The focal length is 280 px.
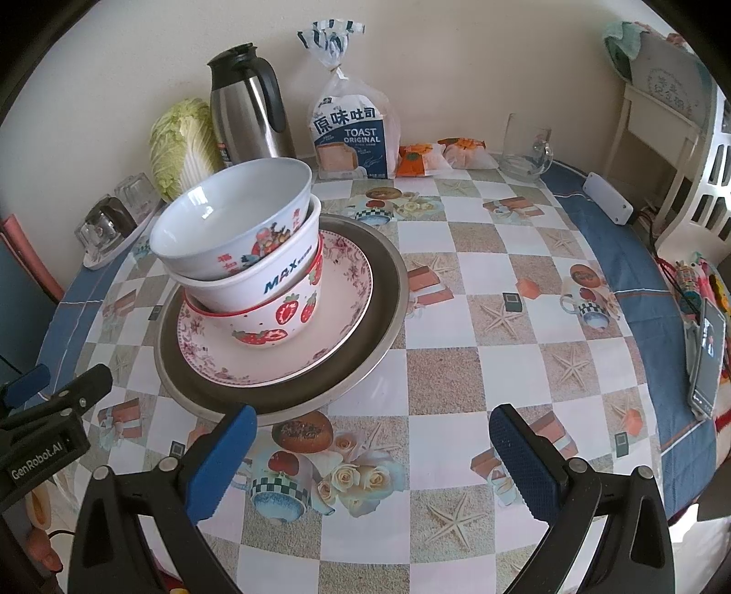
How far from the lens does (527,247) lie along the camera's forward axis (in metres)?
0.312

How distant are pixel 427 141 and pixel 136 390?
0.651 meters

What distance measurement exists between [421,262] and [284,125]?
281 millimetres

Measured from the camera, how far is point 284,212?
132 mm

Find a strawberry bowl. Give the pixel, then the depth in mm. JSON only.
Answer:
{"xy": [274, 325], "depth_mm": 183}

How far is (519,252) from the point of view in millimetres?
308

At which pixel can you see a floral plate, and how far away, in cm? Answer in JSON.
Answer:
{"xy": [347, 283], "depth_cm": 25.2}

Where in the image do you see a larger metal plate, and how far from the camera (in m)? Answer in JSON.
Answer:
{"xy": [389, 293], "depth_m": 0.217}

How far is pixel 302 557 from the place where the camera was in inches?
6.12

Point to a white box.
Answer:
[610, 199]

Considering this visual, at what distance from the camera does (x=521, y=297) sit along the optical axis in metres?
0.272

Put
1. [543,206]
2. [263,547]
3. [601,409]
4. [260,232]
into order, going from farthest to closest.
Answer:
1. [543,206]
2. [601,409]
3. [263,547]
4. [260,232]

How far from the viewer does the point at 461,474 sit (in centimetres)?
18.7

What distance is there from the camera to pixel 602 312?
252 mm

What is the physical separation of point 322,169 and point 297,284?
336 mm

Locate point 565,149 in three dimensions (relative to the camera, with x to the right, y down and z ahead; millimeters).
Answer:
(452, -398, 437)

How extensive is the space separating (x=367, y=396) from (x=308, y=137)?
0.523m

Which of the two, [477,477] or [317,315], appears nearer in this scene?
[477,477]

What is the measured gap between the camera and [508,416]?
3.57 inches

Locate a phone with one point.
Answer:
[708,357]

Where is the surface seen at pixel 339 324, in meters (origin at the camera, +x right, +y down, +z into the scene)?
(-0.025, 0.002, 0.225)

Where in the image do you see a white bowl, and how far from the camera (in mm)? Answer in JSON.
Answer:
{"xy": [229, 215], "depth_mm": 181}
